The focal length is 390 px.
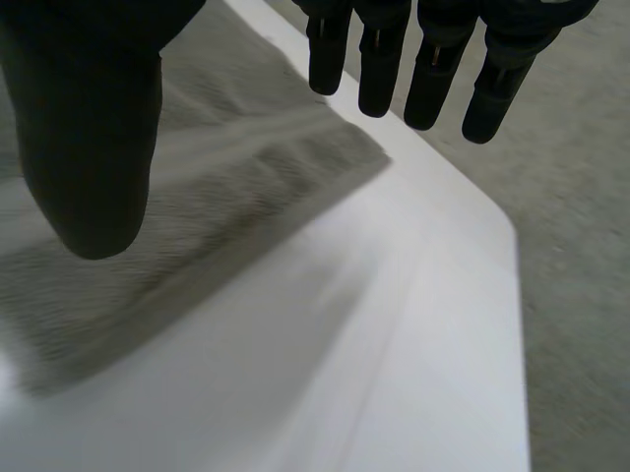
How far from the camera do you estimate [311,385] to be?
203mm

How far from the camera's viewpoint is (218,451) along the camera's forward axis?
0.522 feet

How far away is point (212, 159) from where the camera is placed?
27.3 cm

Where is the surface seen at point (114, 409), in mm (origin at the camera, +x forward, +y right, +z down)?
(149, -76, 69)

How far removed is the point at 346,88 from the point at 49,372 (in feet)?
1.586

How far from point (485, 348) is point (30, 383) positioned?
0.994 ft

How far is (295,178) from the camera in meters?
0.317

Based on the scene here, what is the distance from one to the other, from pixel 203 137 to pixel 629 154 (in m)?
0.531

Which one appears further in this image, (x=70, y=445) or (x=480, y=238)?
(x=480, y=238)

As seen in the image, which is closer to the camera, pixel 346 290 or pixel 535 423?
pixel 346 290

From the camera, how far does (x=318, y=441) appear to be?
0.610 ft

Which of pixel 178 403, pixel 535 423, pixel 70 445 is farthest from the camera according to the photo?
pixel 535 423

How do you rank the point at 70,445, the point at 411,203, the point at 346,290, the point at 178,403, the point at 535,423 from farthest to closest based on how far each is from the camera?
the point at 535,423, the point at 411,203, the point at 346,290, the point at 178,403, the point at 70,445

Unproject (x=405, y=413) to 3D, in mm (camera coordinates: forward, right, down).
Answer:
(226, 55, 106)

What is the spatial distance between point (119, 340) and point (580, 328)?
2.290ft

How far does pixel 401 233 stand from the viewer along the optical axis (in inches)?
13.98

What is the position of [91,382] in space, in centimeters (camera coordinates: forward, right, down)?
(15.0, -8.6, 5.8)

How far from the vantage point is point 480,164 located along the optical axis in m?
0.572

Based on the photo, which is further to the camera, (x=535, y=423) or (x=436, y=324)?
(x=535, y=423)

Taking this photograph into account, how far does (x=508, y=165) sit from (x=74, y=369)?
0.575 metres

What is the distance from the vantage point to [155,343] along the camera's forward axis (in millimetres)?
173

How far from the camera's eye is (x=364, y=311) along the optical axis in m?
0.262

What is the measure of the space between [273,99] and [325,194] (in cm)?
12.6
